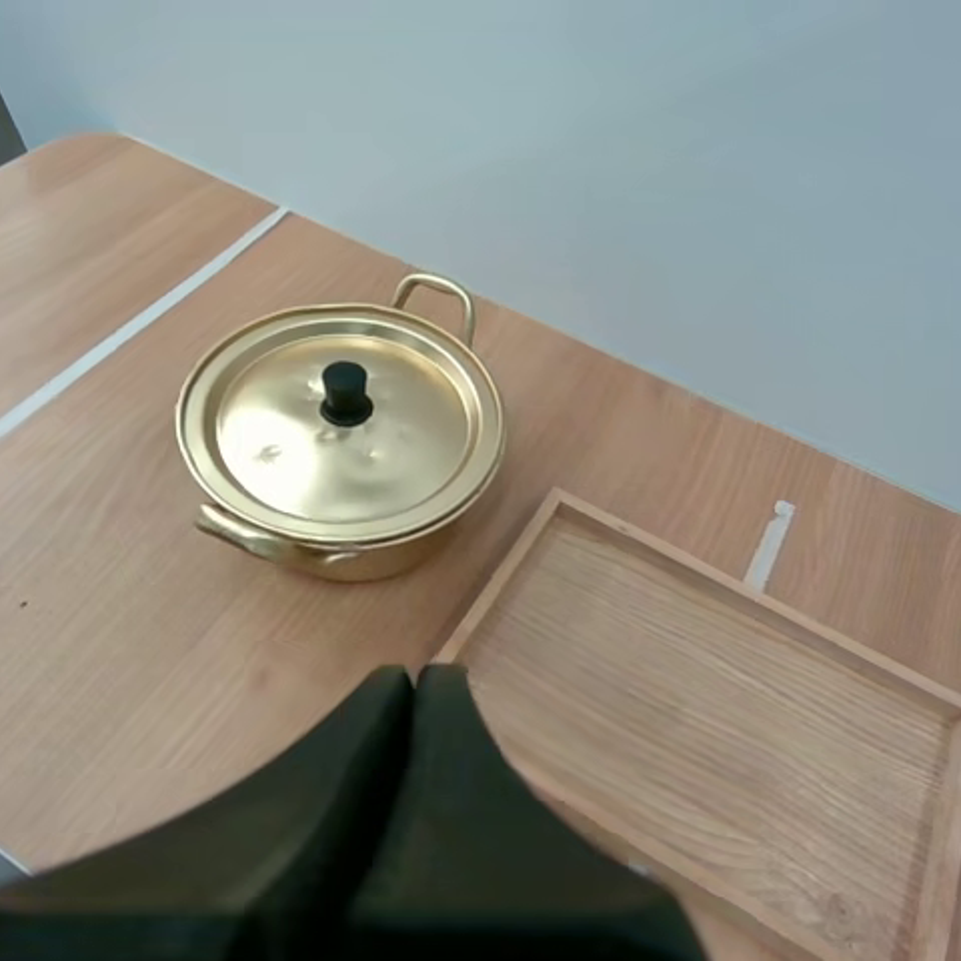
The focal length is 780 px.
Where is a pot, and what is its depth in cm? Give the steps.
Location: (343, 431)
Endpoints: (197, 480), (499, 398)
Size in the image = sqrt((499 - 197)^2 + (480 - 398)^2) = 313 px
Real size ≈ 16.3 cm
Depth = focal length * real size / size in the image = 780 * 16.3 / 313 = 40.6 cm
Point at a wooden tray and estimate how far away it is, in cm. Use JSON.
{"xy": [721, 679], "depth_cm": 41.6}
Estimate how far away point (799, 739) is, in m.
0.401
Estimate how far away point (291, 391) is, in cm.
41.9
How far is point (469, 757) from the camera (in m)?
0.084
